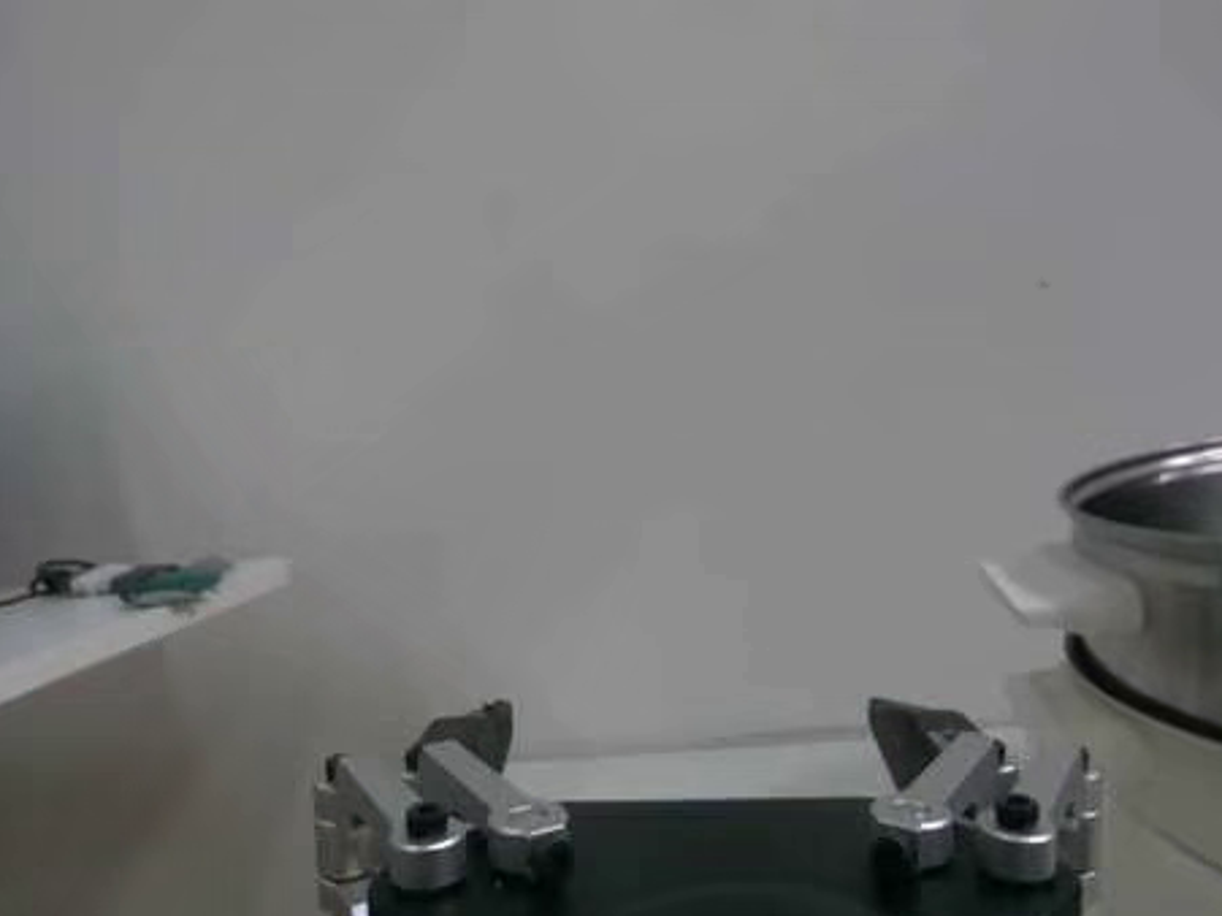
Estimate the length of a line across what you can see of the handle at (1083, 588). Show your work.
Actual span ≈ 5.4 cm
Edges: (993, 588), (1133, 588)
Span in the image = 1133 - 993 = 140 px
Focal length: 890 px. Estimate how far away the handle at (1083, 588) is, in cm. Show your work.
Depth = focal length · actual span / span in the image = 890 · 5.4 / 140 = 34.3 cm
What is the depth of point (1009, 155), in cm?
61.4
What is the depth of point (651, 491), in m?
0.705
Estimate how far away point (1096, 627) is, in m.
0.343
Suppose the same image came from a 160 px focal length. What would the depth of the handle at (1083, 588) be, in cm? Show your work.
Depth = focal length · actual span / span in the image = 160 · 5.4 / 140 = 6.2 cm
